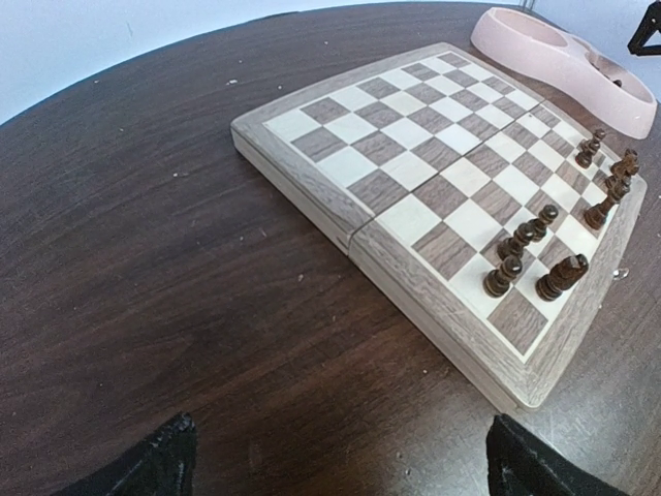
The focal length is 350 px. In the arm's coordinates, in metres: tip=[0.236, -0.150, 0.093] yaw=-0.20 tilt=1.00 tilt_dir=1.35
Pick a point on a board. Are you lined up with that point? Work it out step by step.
Board: at (416, 155)
Spot straight below the gripper: (335, 447)
Gap right in the image ≈ 0.053 m
Gap up in the image ≈ 0.185 m
Image right, in the arm's axes = (cos(yaw), sin(yaw)) = (cos(-0.20), sin(-0.20)) = (0.980, -0.199)
Image up, in the arm's axes = (-sin(yaw), cos(yaw)) = (0.199, 0.980)
Move = gap right × image right + gap up × image up = 0.053 × (0.980, -0.199) + 0.185 × (0.199, 0.980) = (0.089, 0.171) m
New position = tip + move = (0.236, -0.150) + (0.089, 0.171) = (0.325, 0.021) m
Length of the move = √(0.089² + 0.171²) = 0.193 m
Lined up (within 0.02 m)? 0.193 ≥ 0.02, so no
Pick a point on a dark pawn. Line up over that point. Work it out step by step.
Dark pawn: at (499, 279)
Spot straight below the gripper: (335, 447)
Gap right in the image ≈ 0.087 m
Gap up in the image ≈ 0.082 m
Image right, in the arm's axes = (cos(yaw), sin(yaw)) = (cos(-0.20), sin(-0.20)) = (0.980, -0.199)
Image up, in the arm's axes = (-sin(yaw), cos(yaw)) = (0.199, 0.980)
Move = gap right × image right + gap up × image up = 0.087 × (0.980, -0.199) + 0.082 × (0.199, 0.980) = (0.102, 0.063) m
New position = tip + move = (0.236, -0.150) + (0.102, 0.063) = (0.338, -0.087) m
Length of the move = √(0.102² + 0.063²) = 0.120 m
Lined up already (within 0.02 m)? 0.120 ≥ 0.02, so no
